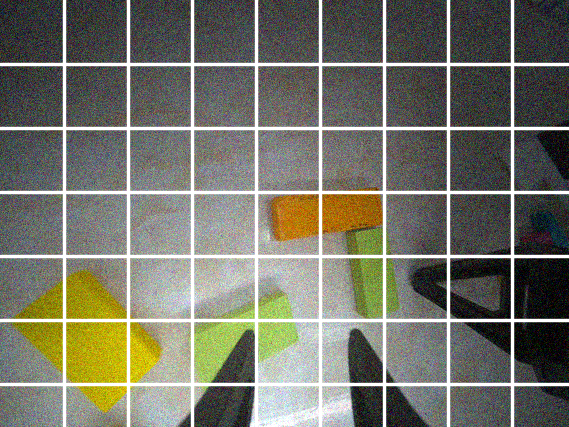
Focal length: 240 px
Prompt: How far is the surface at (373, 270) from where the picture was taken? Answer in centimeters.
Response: 17.6 cm

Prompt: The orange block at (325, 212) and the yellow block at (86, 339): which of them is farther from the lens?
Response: the orange block

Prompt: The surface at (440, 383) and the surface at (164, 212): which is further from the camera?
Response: the surface at (440, 383)

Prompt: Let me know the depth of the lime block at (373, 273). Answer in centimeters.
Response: 17.6 cm

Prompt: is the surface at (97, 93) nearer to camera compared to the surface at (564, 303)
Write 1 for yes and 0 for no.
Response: 0

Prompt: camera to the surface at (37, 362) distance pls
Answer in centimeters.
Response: 13.5 cm

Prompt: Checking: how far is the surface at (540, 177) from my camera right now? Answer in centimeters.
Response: 12.7 cm

